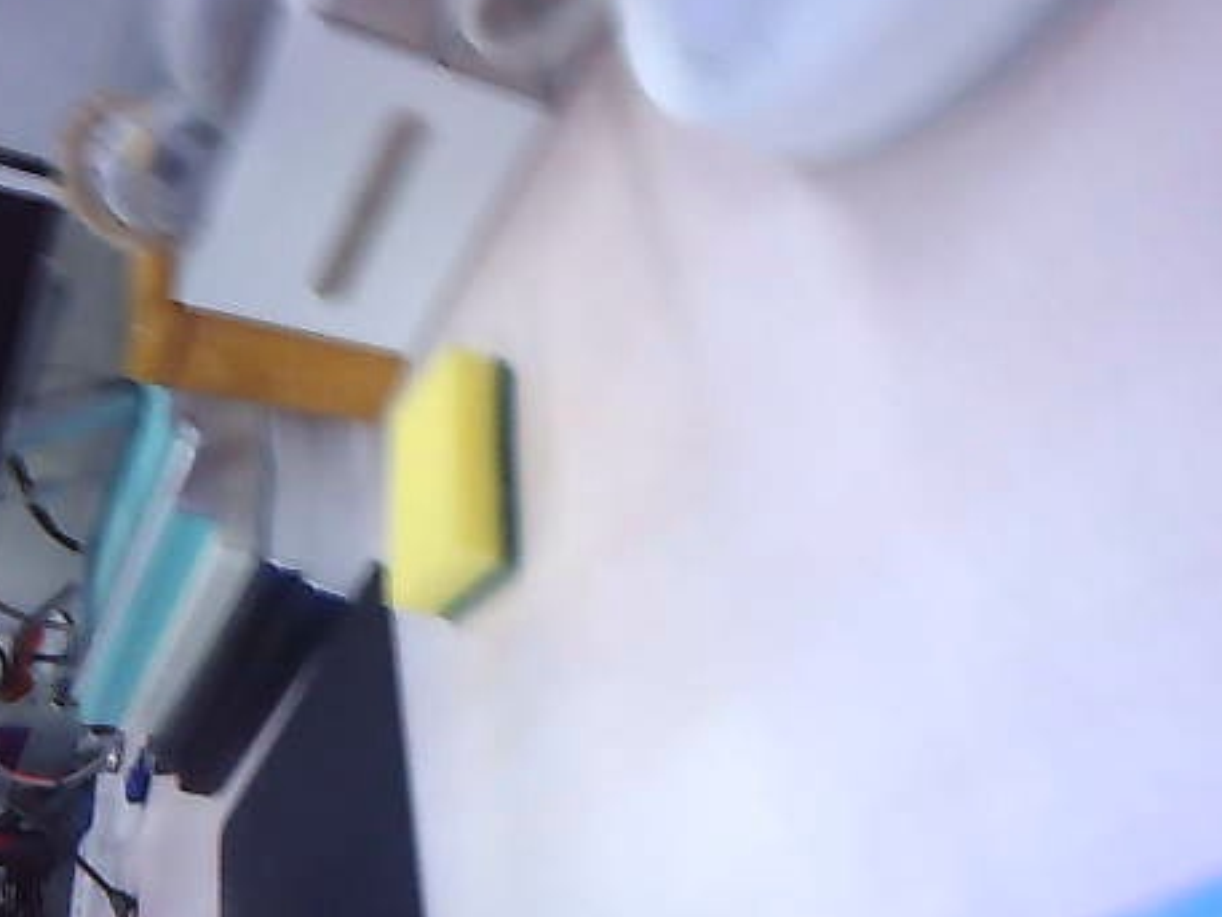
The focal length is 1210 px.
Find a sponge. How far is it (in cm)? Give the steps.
Pixel: (447, 437)
Edge pixels: (453, 348), (453, 616)
Size in pixels = 616 - 348 = 268 px
True size ≈ 11.8 cm
Depth = focal length * true size / size in pixels = 1210 * 11.8 / 268 = 53.3 cm
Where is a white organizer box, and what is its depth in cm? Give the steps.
Pixel: (370, 169)
Edge pixels: (233, 147), (471, 249)
Size in pixels = sqrt((471 - 233)^2 + (249 - 147)^2) = 259 px
True size ≈ 11.9 cm
Depth = focal length * true size / size in pixels = 1210 * 11.9 / 259 = 55.6 cm
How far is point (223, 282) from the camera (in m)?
0.593
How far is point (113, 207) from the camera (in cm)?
55.0
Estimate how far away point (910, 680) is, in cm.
29.7
